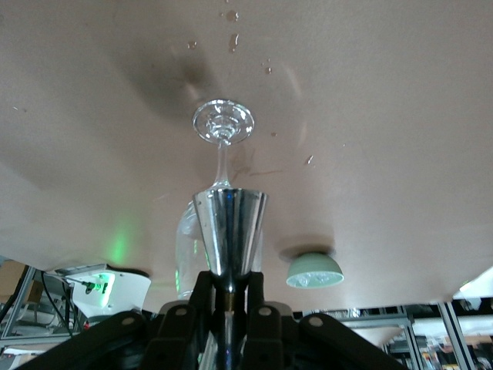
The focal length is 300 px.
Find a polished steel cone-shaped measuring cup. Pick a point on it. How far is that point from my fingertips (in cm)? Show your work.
Where the fingertips would meet: at (230, 301), depth ≈ 16.4 cm
Polished steel cone-shaped measuring cup: at (229, 213), depth ≈ 13.9 cm
Ahead = object depth − fingertip depth = 13.9 − 16.4 = -2.5 cm
Right of the fingertips ≈ 0.1 cm
Down from the fingertips ≈ -5.0 cm
Distance = √(ahead² + right² + down²) = √((-2.5)² + 0.1² + (-5.0)²) = 5.6 cm
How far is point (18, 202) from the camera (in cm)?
48.4
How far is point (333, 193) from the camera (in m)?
0.480
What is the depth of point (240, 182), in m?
0.449
